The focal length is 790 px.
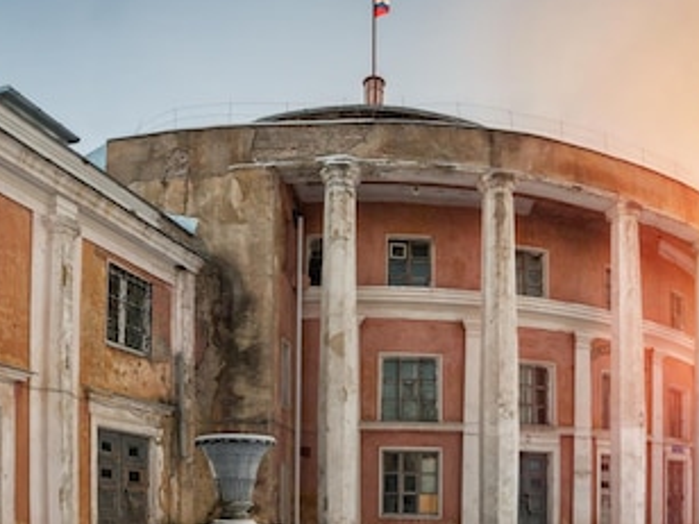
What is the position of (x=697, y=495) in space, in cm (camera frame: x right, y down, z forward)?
(919, 614, 1967)

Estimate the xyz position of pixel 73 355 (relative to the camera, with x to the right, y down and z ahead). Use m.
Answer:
(-4.42, 1.53, 13.14)

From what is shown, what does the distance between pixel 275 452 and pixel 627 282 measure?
29.6ft

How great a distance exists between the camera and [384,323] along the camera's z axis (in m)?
19.0

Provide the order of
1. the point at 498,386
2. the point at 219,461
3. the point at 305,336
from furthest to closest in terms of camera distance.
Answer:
the point at 305,336 > the point at 498,386 > the point at 219,461

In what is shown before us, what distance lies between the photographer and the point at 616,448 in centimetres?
1746

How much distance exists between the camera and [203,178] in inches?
695

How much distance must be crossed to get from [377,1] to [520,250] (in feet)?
24.2

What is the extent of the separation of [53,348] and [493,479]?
8.88m

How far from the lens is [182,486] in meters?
16.0

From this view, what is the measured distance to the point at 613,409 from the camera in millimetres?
17698

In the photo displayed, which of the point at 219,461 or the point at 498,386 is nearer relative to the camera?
the point at 219,461

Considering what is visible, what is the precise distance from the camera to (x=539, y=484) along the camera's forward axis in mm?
19026

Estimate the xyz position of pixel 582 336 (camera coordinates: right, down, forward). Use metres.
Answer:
(5.95, 1.90, 19.69)

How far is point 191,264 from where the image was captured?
1670cm

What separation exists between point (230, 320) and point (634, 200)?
990 centimetres

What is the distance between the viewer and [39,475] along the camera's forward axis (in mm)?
12237

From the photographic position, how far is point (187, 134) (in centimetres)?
1793

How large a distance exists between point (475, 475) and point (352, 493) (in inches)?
137

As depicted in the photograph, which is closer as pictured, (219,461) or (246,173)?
(219,461)

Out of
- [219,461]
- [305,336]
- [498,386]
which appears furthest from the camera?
[305,336]

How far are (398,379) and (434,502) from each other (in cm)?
303

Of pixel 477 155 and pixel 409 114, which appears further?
pixel 409 114
